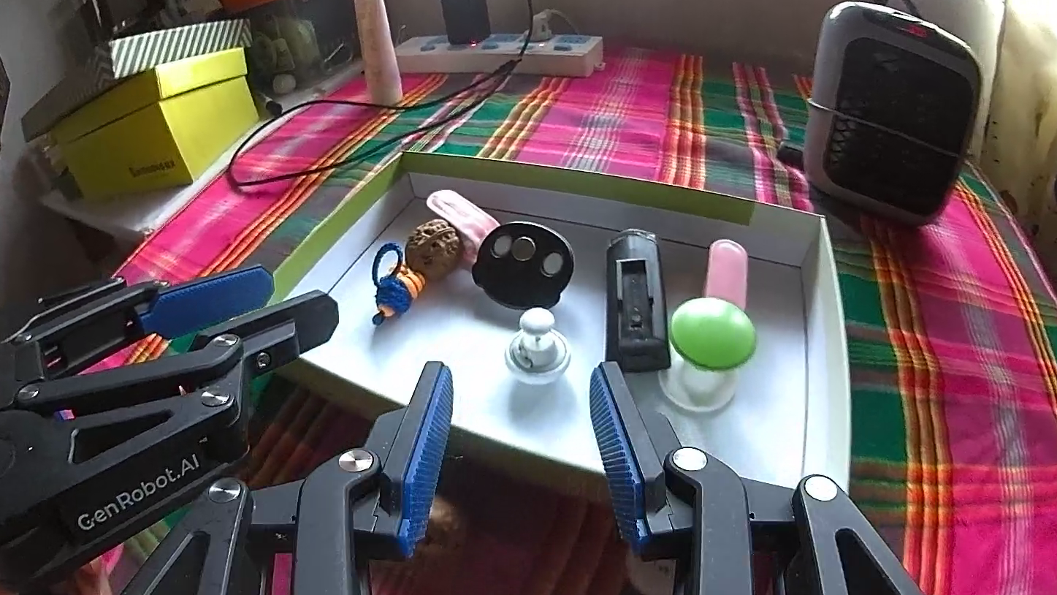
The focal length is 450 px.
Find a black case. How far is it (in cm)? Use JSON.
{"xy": [638, 305], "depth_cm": 17.6}
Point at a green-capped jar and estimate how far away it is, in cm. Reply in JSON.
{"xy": [711, 346], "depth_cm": 14.5}
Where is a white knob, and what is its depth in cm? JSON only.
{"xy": [539, 349], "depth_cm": 16.6}
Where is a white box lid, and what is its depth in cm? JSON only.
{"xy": [824, 357], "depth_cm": 14.6}
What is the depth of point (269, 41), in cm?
49.5
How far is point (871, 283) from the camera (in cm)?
19.3
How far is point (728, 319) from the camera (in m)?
0.151
